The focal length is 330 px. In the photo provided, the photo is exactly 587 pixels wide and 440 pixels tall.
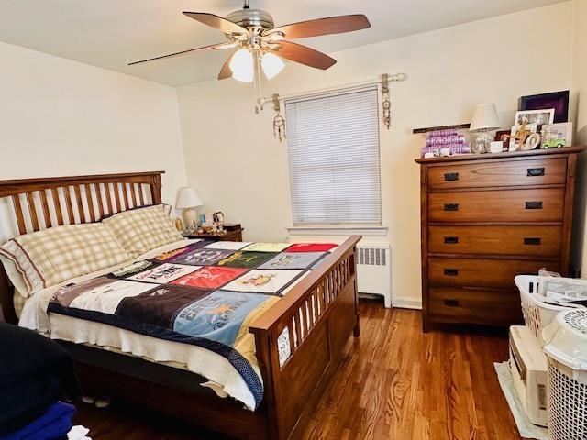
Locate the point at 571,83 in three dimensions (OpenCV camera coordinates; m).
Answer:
(2.00, -0.98, 2.36)

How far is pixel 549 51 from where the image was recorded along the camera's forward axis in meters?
2.38

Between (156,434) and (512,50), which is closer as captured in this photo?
(156,434)

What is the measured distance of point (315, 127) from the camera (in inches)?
127

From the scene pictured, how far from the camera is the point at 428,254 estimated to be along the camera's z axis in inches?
99.0

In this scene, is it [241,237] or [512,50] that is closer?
[512,50]

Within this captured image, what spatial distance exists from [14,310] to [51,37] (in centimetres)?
190

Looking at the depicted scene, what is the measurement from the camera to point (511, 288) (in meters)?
2.32

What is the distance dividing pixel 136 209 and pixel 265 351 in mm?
2239

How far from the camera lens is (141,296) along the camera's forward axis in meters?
1.76

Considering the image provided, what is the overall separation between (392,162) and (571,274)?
156cm

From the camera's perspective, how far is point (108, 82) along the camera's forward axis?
3.01m

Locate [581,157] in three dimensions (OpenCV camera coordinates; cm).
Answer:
(201, -44, 229)

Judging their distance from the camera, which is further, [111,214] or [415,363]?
[111,214]

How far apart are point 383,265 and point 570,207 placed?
143cm

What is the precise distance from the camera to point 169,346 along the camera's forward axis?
5.05ft

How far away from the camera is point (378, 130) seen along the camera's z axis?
9.73 feet

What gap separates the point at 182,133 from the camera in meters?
3.82

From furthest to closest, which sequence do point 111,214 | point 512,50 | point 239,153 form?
1. point 239,153
2. point 111,214
3. point 512,50

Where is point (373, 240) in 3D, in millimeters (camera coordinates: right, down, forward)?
(767, 197, 3137)

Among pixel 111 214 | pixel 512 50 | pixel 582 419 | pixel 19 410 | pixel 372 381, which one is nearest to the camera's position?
pixel 19 410

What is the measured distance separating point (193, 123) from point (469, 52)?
9.15 feet

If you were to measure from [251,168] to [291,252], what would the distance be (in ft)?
4.70
